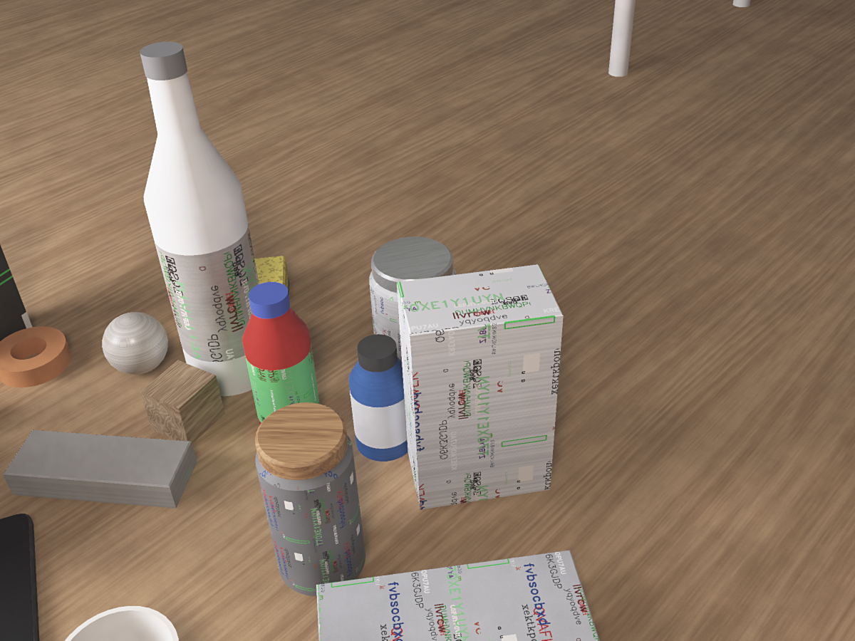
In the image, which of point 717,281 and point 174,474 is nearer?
point 174,474

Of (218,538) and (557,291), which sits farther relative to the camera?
(557,291)

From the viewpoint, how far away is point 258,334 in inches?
26.94

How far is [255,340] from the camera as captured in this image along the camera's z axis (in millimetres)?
687

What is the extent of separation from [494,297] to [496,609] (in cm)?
20.3

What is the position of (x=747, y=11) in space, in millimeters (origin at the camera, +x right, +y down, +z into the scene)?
(542, -525, 1515)

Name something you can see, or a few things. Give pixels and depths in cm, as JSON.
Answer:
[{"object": "block", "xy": [102, 468], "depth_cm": 69.2}]

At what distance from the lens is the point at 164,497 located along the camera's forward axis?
0.68 meters

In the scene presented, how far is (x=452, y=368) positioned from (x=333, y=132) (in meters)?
0.68

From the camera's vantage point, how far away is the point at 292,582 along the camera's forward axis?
617 mm

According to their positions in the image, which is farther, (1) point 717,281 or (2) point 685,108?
(2) point 685,108

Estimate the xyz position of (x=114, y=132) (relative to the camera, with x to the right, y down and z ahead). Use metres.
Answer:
(-0.429, -0.258, 1.225)

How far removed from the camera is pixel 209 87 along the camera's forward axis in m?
1.33

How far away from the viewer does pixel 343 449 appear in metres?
0.56

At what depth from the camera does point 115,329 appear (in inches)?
30.98

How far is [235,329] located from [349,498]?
0.23 metres

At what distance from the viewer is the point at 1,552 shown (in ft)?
2.15

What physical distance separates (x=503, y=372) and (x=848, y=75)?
3.156 feet
